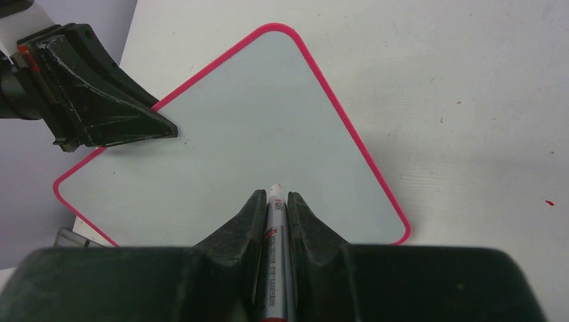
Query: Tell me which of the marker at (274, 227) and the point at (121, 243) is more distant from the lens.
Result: the point at (121, 243)
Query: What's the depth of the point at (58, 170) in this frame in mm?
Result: 723 mm
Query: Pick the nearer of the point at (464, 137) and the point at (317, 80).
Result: the point at (317, 80)
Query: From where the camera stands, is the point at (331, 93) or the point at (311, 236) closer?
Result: the point at (311, 236)
